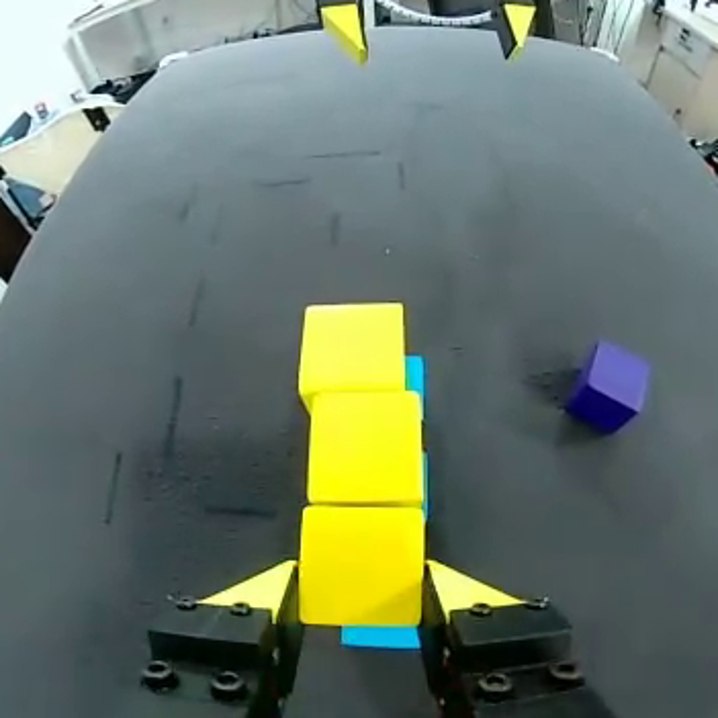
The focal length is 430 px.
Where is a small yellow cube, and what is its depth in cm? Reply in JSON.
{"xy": [350, 352], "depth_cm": 12.5}
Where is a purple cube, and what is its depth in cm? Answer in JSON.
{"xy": [610, 393], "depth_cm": 17.6}
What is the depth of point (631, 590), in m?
0.17
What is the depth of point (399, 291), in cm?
24.1
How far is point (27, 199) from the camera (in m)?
0.93
